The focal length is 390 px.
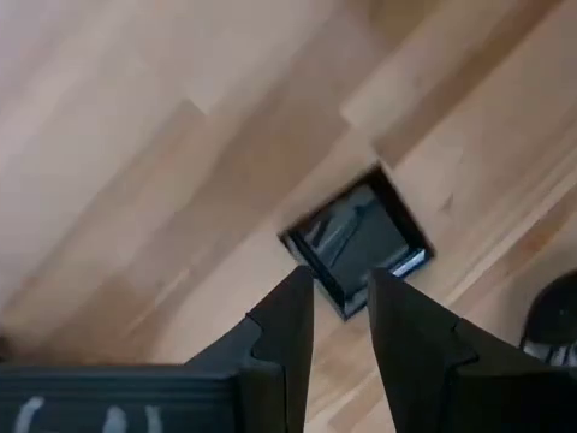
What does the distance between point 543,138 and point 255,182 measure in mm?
170

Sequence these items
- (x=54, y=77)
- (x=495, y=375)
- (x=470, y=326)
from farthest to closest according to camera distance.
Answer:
(x=54, y=77) > (x=470, y=326) > (x=495, y=375)

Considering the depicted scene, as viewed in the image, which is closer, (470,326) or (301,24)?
(470,326)

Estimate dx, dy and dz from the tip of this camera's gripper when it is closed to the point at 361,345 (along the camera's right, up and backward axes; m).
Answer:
(0.027, -0.057, -0.122)

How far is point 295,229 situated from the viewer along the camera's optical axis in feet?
0.688

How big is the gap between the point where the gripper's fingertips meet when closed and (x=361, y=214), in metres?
0.104

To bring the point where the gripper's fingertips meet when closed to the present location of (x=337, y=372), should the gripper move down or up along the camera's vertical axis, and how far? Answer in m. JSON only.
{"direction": "down", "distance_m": 0.074}

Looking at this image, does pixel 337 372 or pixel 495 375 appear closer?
pixel 495 375

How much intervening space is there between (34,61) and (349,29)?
14.6 centimetres

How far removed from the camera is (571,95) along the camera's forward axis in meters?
0.214

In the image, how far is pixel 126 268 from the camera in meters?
0.206

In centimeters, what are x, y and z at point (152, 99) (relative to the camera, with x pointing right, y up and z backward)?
(-6.4, 5.6, -18.9)

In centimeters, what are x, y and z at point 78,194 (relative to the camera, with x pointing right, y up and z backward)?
(-10.2, 1.1, -19.5)

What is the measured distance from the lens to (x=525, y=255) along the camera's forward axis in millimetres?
233

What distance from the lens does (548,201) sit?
22.9 cm

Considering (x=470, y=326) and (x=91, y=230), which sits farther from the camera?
(x=91, y=230)

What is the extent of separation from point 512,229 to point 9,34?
10.90 inches

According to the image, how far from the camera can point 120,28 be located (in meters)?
0.180

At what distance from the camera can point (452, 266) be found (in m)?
0.228

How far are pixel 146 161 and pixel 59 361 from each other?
11.9 cm

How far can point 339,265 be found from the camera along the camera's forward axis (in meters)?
0.213

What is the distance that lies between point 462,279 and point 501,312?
0.039m

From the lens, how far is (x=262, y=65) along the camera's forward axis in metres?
0.190

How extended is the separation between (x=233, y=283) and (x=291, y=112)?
0.096m

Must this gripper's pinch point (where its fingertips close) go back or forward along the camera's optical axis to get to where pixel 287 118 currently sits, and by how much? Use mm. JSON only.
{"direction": "forward", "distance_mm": 89}

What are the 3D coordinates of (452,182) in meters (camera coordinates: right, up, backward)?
(0.093, 0.019, -0.216)

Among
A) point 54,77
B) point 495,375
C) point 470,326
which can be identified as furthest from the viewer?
point 54,77
